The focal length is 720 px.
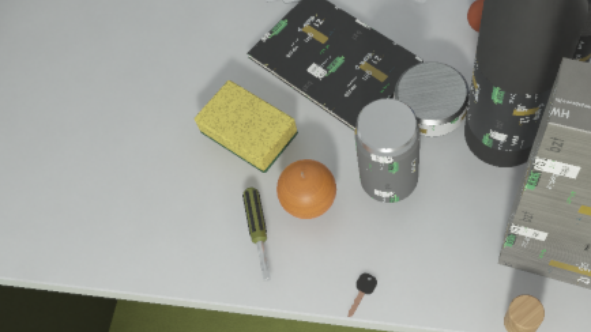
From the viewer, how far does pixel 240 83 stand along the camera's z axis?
889mm

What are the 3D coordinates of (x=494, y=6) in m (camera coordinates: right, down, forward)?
(0.168, -0.135, 0.597)

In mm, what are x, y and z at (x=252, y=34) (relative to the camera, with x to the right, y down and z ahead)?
(-54, -167, 920)

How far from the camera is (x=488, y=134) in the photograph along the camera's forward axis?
745 millimetres

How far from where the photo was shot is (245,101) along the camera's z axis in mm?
837

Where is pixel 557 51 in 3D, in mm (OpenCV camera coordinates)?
(222, -97, 597)

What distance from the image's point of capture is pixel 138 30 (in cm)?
94.6

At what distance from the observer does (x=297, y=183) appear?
755 millimetres

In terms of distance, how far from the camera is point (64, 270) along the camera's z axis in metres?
0.812

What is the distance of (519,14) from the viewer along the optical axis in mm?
579

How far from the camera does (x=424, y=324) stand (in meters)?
0.732

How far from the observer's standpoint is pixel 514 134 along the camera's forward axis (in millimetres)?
724
